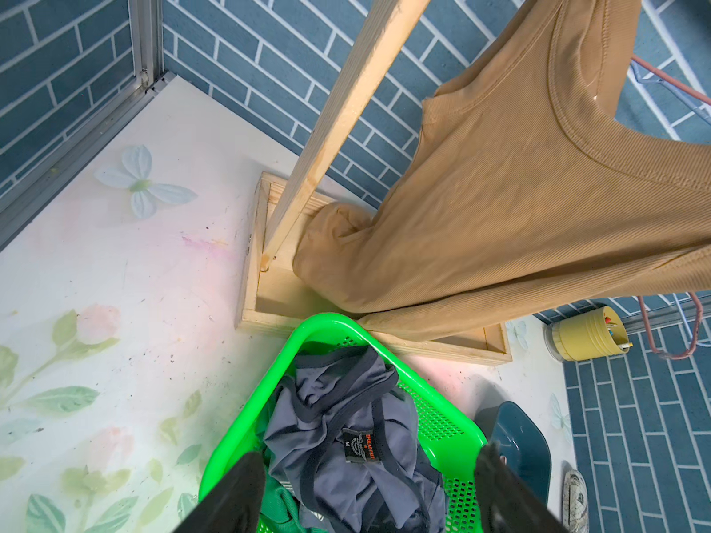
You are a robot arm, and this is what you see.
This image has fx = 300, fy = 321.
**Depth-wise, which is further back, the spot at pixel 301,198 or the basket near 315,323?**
I'd go with the basket near 315,323.

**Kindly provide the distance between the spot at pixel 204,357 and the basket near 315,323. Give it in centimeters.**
It comes to 15.4 centimeters.

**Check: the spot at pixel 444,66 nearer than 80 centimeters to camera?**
Yes.

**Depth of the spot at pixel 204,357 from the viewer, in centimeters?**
Somewhere near 39.7 centimeters.

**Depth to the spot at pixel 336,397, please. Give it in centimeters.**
It's roughly 36.5 centimeters from the lens.

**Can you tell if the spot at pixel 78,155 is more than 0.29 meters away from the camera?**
Yes.

